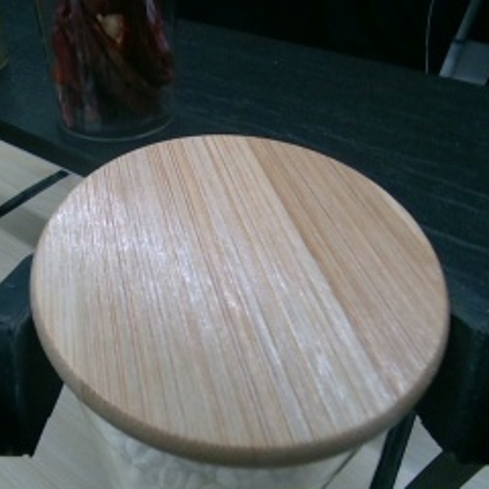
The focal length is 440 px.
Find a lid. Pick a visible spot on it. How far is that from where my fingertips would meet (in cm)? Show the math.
Where the fingertips would meet: at (215, 270), depth ≈ 11.2 cm
Lid: at (239, 296), depth ≈ 6.7 cm
Ahead = object depth − fingertip depth = 6.7 − 11.2 = -4.5 cm
Right of the fingertips ≈ 0.0 cm
Down from the fingertips ≈ 0.1 cm
Total distance = √(ahead² + right² + down²) = √((-4.5)² + 0.0² + 0.1²) = 4.5 cm
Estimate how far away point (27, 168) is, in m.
0.59
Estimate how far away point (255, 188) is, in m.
0.09
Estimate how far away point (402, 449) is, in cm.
31.9
